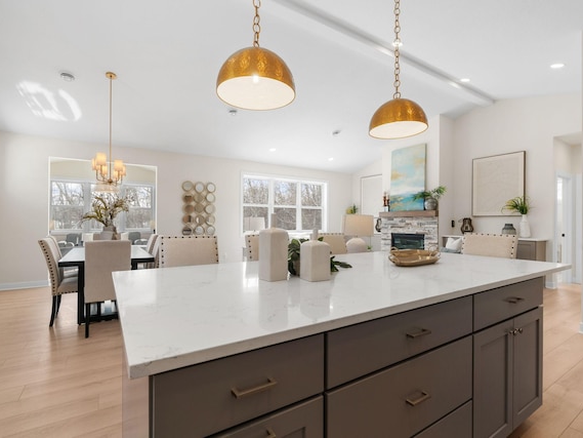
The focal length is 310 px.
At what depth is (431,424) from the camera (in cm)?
112

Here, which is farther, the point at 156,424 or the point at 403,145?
the point at 403,145

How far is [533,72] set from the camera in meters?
4.22

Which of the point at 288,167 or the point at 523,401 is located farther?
the point at 288,167

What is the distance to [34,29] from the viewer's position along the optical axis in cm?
314

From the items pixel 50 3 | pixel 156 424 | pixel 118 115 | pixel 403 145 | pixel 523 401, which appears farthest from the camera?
pixel 403 145

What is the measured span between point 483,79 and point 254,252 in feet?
14.6

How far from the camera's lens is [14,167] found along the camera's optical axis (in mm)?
4950

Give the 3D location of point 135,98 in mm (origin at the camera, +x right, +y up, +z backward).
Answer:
(-2194, 1689, -4411)

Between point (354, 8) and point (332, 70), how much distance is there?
45.4 inches

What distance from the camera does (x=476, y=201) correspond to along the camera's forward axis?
19.2ft

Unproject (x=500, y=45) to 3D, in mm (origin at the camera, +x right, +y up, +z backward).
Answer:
(2395, 1983, -3576)

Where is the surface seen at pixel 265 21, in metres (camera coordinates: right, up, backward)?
(-0.28, 2.15, -3.41)

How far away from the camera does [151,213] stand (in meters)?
8.08

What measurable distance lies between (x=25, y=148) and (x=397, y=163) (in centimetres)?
665

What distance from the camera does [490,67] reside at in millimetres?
4198

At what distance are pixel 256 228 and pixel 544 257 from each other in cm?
494

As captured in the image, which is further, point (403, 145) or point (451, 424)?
point (403, 145)

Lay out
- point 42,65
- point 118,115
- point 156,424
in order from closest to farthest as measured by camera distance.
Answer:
point 156,424
point 42,65
point 118,115

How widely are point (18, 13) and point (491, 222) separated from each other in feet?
23.3

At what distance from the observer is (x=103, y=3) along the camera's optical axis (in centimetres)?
294

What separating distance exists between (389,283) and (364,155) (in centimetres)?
667

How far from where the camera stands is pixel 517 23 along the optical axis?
3135 millimetres
